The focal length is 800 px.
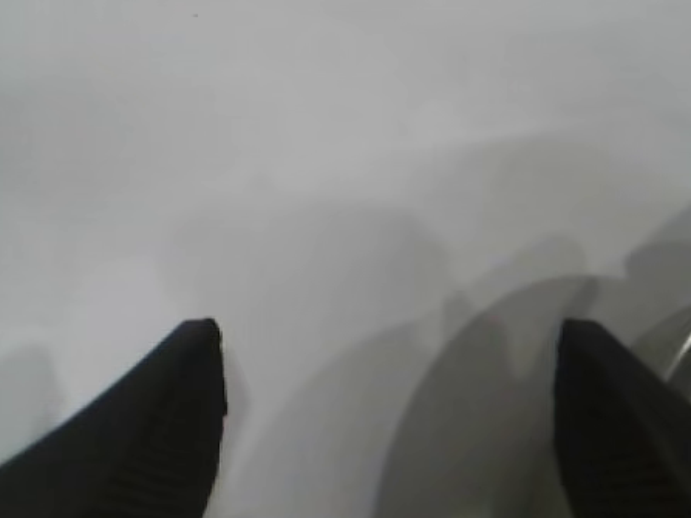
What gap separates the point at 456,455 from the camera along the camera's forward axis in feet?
0.942

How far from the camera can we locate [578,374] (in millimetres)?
110

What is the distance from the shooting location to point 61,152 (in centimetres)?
25.0

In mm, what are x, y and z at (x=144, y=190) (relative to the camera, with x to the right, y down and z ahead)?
(-64, -22, 259)

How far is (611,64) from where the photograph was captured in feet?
1.292

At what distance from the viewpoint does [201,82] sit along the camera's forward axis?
0.280 metres

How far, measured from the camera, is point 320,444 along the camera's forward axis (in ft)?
0.869

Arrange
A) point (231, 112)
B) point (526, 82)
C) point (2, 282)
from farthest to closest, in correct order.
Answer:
point (526, 82)
point (231, 112)
point (2, 282)

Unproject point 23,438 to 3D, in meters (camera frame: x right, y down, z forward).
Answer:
(-0.085, 0.047, 0.225)

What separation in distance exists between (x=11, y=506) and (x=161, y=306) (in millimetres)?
178

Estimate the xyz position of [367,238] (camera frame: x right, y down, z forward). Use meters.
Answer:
(0.008, -0.007, 0.295)

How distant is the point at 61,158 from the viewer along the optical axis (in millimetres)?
250

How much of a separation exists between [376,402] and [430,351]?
30 millimetres

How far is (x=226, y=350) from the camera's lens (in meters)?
0.258

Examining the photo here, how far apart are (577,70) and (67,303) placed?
0.262 meters

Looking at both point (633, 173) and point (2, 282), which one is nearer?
point (2, 282)

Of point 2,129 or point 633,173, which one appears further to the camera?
point 633,173

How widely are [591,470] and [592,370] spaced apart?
0.046 feet

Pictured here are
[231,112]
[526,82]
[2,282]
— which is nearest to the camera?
[2,282]

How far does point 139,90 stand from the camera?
26.8 cm

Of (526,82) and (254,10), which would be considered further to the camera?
(526,82)

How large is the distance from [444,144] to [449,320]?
0.075 metres

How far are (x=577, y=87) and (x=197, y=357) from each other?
313mm
